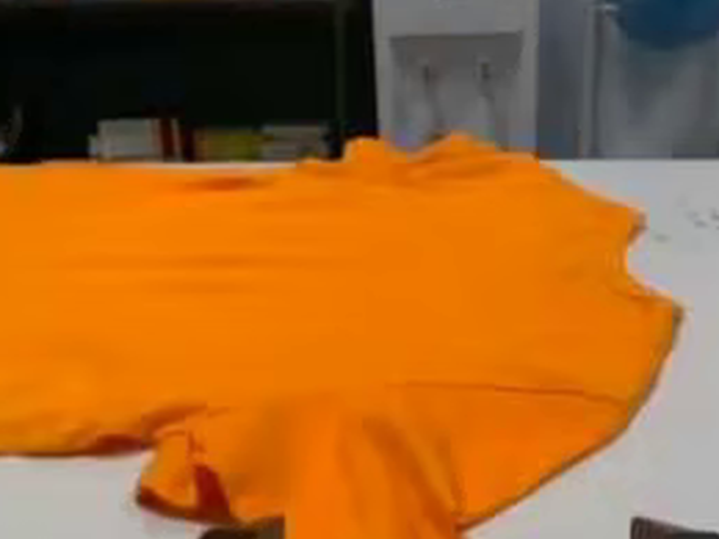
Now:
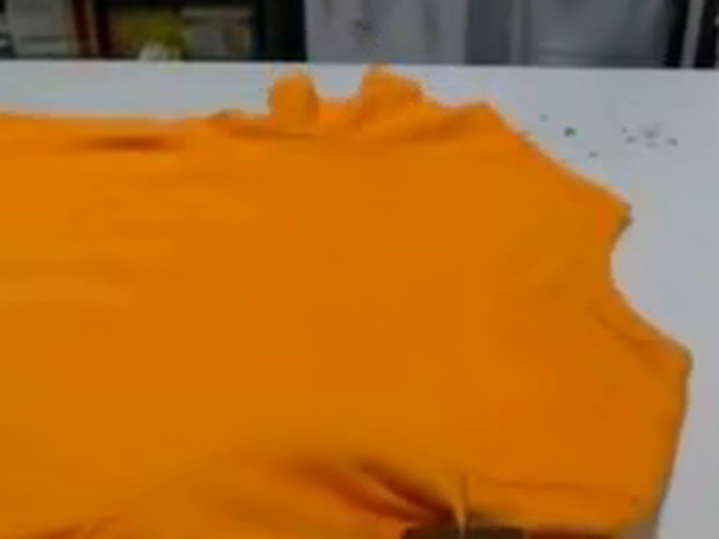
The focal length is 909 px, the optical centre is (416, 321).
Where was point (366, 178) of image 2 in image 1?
[430, 262]
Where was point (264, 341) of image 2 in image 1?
[322, 413]
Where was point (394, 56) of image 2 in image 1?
hidden
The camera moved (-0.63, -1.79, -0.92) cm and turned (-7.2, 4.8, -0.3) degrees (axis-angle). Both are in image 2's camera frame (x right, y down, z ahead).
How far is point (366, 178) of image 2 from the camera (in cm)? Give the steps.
Match in image 1: (430, 262)
Lens distortion: small
With the camera's turn undone = (430, 262) rotated by (7.2, -4.8, 0.3) degrees = (354, 145)
Disparity in y = 145 - 178 = -33 px
Pixels from centre = 145 - 321 = -176 px
Depth = (focal length * move down - pixels from centre * move ahead) / disparity = (909 * (-1.79) - (-176) * (-0.92)) / (-33) = (-1627.11 - 161.92) / (-33) = -1789.03 / (-33) = 54.2 cm
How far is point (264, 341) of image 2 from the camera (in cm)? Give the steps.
Match in image 1: (322, 413)
Lens distortion: small
With the camera's turn undone = (322, 413) rotated by (7.2, -4.8, 0.3) degrees = (245, 298)
Disparity in y = 298 - 341 = -43 px
Pixels from centre = 298 - 321 = -23 px
Depth = (focal length * move down - pixels from centre * move ahead) / disparity = (909 * (-1.79) - (-23) * (-0.92)) / (-43) = (-1627.11 - 21.16) / (-43) = -1648.27 / (-43) = 38.3 cm
